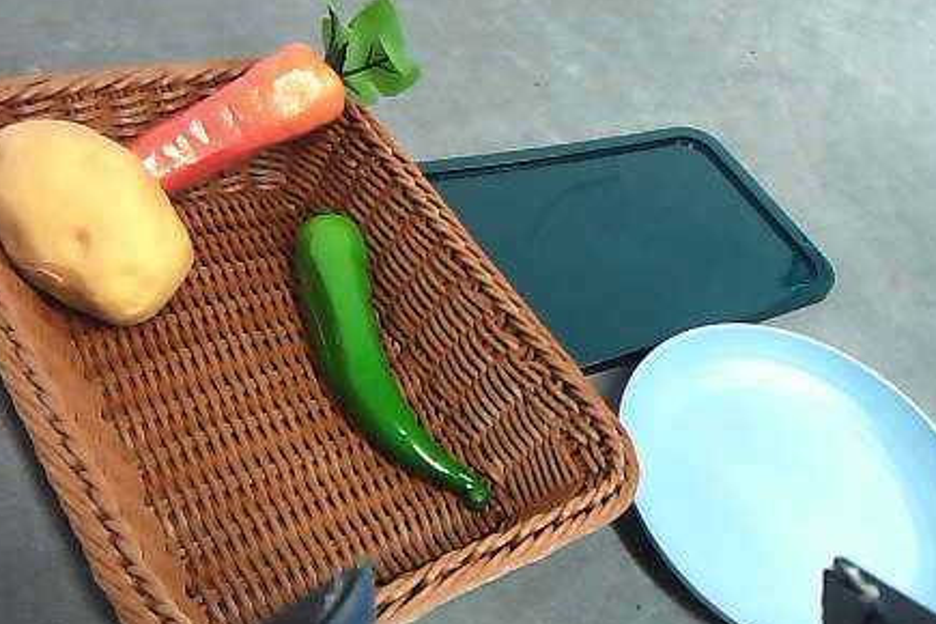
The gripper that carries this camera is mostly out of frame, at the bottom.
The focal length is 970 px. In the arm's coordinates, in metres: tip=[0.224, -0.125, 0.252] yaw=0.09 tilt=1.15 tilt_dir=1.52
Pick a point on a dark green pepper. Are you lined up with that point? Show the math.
Dark green pepper: pixel (364, 347)
Where the gripper would land if lowered straight down: below the image
Gap right in the image ≈ -0.047 m
Gap up in the image ≈ 0.229 m
Image right, in the arm's axes = (cos(yaw), sin(yaw)) = (cos(0.09), sin(0.09)) = (0.996, 0.090)
Image up, in the arm's axes = (-sin(yaw), cos(yaw)) = (-0.090, 0.996)
Move = gap right * image right + gap up * image up = -0.047 * (0.996, 0.090) + 0.229 * (-0.090, 0.996) = (-0.067, 0.224) m
New position = tip + move = (0.224, -0.125) + (-0.067, 0.224) = (0.157, 0.099) m
Distance to move = sqrt((-0.067)^2 + 0.224^2) = 0.234 m
Lined up (within 0.02 m)? 0.234 >= 0.02, so no
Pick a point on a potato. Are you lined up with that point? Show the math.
Potato: pixel (76, 220)
Where the gripper would land if lowered straight down: below the image
Gap right in the image ≈ -0.158 m
Gap up in the image ≈ 0.232 m
Image right, in the arm's axes = (cos(yaw), sin(yaw)) = (cos(0.09), sin(0.09)) = (0.996, 0.090)
Image up, in the arm's axes = (-sin(yaw), cos(yaw)) = (-0.090, 0.996)
Move = gap right * image right + gap up * image up = -0.158 * (0.996, 0.090) + 0.232 * (-0.090, 0.996) = (-0.178, 0.217) m
New position = tip + move = (0.224, -0.125) + (-0.178, 0.217) = (0.046, 0.092) m
Distance to move = sqrt((-0.178)^2 + 0.217^2) = 0.281 m
Lined up (within 0.02 m)? 0.281 >= 0.02, so no
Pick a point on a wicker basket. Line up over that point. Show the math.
Wicker basket: pixel (67, 452)
Where the gripper would land if lowered straight down: below the image
Gap right in the image ≈ -0.127 m
Gap up in the image ≈ 0.132 m
Image right, in the arm's axes = (cos(yaw), sin(yaw)) = (cos(0.09), sin(0.09)) = (0.996, 0.090)
Image up, in the arm's axes = (-sin(yaw), cos(yaw)) = (-0.090, 0.996)
Move = gap right * image right + gap up * image up = -0.127 * (0.996, 0.090) + 0.132 * (-0.090, 0.996) = (-0.138, 0.120) m
New position = tip + move = (0.224, -0.125) + (-0.138, 0.120) = (0.086, -0.005) m
Distance to move = sqrt((-0.138)^2 + 0.120^2) = 0.183 m
Lined up to begin with (within 0.02 m)? 0.183 >= 0.02, so no
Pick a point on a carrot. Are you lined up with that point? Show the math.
Carrot: pixel (237, 115)
Where the gripper would land if lowered straight down: below the image
Gap right in the image ≈ -0.121 m
Gap up in the image ≈ 0.319 m
Image right, in the arm's axes = (cos(yaw), sin(yaw)) = (cos(0.09), sin(0.09)) = (0.996, 0.090)
Image up, in the arm's axes = (-sin(yaw), cos(yaw)) = (-0.090, 0.996)
Move = gap right * image right + gap up * image up = -0.121 * (0.996, 0.090) + 0.319 * (-0.090, 0.996) = (-0.149, 0.307) m
New position = tip + move = (0.224, -0.125) + (-0.149, 0.307) = (0.075, 0.182) m
Distance to move = sqrt((-0.149)^2 + 0.307^2) = 0.341 m
Lined up (within 0.02 m)? 0.341 >= 0.02, so no
